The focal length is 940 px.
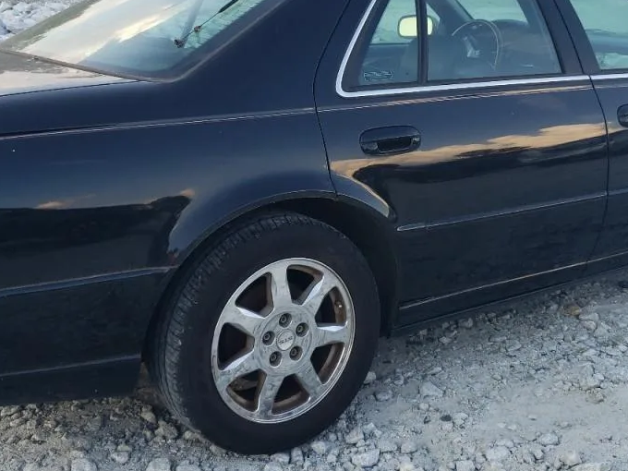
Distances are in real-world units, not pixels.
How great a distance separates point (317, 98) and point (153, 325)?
2.89 feet

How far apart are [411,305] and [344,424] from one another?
483 mm

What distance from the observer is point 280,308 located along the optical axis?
297 centimetres

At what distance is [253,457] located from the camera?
3.10 m

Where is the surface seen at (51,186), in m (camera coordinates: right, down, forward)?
(-0.71, -0.13, 2.55)

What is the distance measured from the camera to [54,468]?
3.01 meters

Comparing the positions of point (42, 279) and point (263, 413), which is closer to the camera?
point (42, 279)

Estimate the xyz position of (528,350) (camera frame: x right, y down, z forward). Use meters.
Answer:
(0.89, 0.48, 3.92)

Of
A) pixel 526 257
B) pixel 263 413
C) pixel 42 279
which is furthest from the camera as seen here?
pixel 526 257

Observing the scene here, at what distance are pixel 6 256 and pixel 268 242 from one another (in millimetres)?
765

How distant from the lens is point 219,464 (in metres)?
3.06

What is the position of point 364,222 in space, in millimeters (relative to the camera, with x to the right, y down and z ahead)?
(169, -45, 3150)

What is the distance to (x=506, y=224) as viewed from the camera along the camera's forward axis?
138 inches

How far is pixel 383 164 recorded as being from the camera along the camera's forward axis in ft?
10.2

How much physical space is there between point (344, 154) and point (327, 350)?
67 cm

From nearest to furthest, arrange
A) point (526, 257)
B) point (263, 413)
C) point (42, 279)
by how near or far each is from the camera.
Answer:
point (42, 279) → point (263, 413) → point (526, 257)

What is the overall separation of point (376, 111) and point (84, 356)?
1.22m

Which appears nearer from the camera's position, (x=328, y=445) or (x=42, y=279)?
(x=42, y=279)

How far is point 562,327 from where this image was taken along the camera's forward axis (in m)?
4.15

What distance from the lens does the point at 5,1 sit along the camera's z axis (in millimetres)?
17790

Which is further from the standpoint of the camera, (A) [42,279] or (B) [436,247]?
(B) [436,247]

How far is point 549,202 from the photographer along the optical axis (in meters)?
3.59

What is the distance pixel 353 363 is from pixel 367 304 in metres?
0.21
